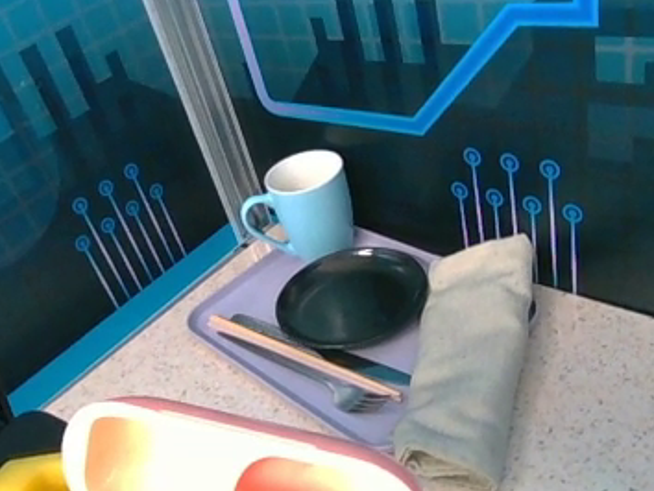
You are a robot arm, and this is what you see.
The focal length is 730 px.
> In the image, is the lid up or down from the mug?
Down.
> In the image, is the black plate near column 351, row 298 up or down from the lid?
Up.
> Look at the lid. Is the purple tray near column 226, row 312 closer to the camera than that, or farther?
Farther.
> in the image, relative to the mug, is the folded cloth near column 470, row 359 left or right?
Right.
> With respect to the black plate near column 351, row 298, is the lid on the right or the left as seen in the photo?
Left.
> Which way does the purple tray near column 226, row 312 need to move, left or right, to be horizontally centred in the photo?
Right.
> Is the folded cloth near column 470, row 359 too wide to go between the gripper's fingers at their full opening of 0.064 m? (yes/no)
Yes.
